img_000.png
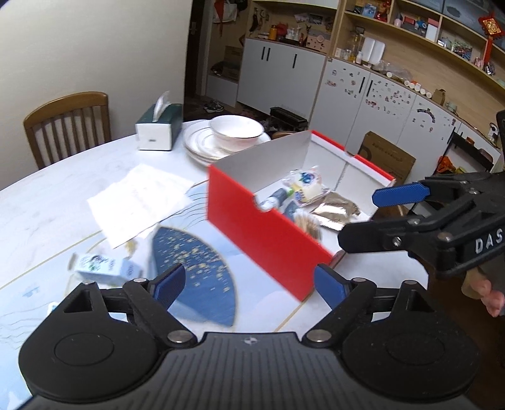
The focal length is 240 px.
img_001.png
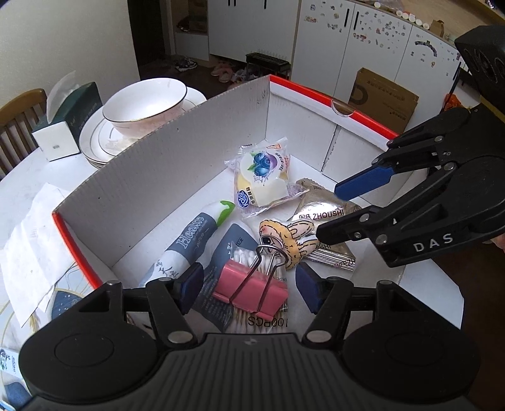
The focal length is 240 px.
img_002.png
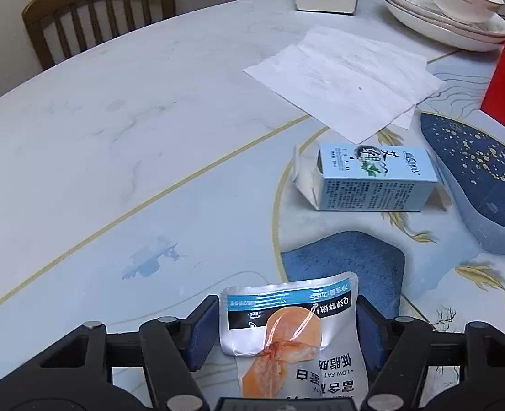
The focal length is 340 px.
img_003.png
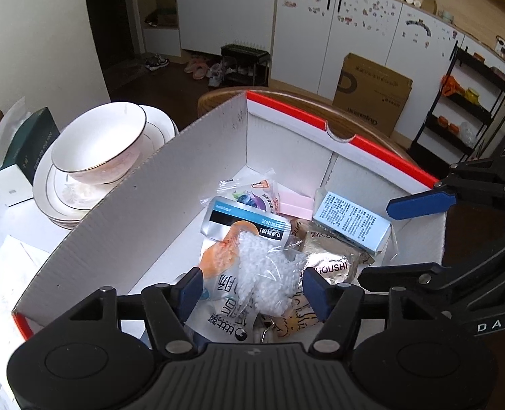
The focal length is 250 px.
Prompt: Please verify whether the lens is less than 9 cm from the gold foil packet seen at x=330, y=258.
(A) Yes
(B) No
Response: (B)

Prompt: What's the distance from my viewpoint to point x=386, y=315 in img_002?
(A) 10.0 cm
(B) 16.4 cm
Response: (B)

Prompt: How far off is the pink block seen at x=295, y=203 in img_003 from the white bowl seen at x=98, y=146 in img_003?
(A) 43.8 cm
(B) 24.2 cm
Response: (B)

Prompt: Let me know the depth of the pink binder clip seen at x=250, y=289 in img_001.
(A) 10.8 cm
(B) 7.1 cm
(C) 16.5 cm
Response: (C)

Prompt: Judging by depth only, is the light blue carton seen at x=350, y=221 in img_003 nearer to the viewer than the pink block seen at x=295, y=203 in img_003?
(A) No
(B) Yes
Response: (B)

